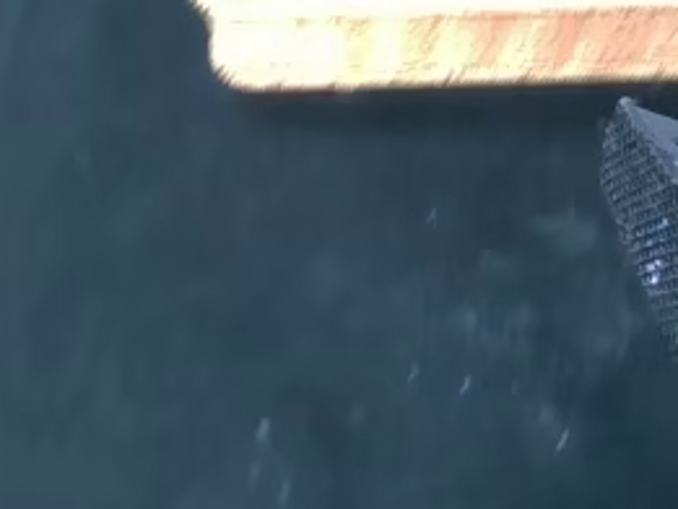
**Can you tell how far pixel [590, 89] is from the camera?**
43.2 centimetres, roughly.

**Which is at less depth: pixel [614, 422] or pixel [222, 79]?**
Pixel [614, 422] sits closer.

**Depth estimate for pixel [201, 123], please.**
The camera is 43.7 centimetres from pixel [201, 123].

**Depth to pixel [313, 437], please.**
That's 37.2 centimetres.

